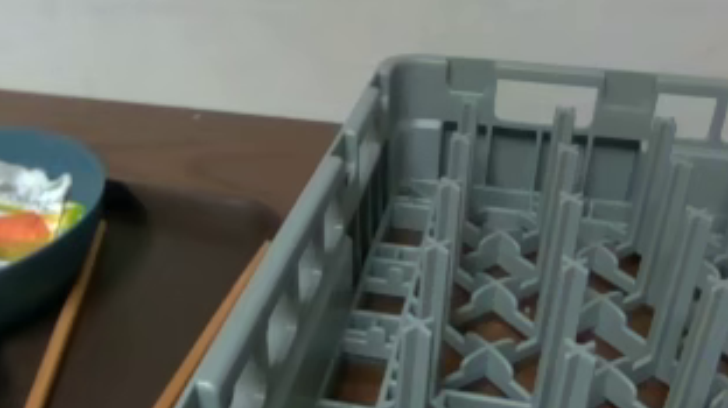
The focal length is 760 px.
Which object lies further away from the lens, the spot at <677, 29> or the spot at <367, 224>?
the spot at <677, 29>
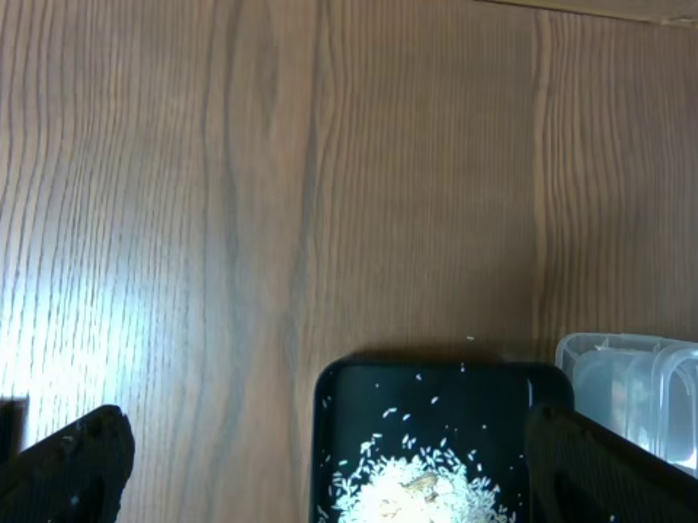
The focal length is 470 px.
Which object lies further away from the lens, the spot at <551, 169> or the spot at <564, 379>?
the spot at <551, 169>
